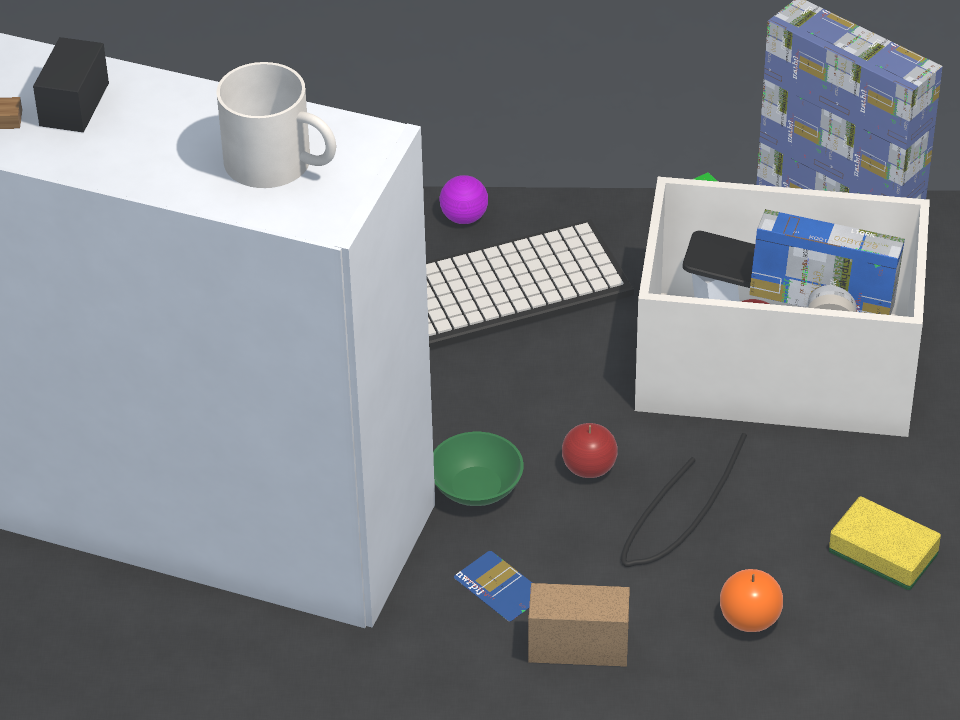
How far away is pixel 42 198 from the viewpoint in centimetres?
268.9

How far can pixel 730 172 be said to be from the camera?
14.436 ft

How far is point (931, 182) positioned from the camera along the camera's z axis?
4.376 m

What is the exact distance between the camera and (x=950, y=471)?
122.35 inches

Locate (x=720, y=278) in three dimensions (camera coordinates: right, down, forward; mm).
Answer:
(263, -89, 3151)

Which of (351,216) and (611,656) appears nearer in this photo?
(351,216)

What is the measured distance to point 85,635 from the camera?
2.961 m

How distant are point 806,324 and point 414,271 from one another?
47.9cm

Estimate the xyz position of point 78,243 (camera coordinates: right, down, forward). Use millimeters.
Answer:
(-378, -110, 2714)

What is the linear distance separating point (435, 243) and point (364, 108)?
1177 millimetres

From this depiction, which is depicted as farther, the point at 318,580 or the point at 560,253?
the point at 560,253

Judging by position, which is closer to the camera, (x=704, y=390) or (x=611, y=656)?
(x=611, y=656)

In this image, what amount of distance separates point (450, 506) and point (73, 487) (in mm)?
404

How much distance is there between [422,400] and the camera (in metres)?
2.942

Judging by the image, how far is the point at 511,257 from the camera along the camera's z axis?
10.949 feet

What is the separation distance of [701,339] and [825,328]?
0.441ft

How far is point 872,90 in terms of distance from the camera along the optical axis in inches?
124.39
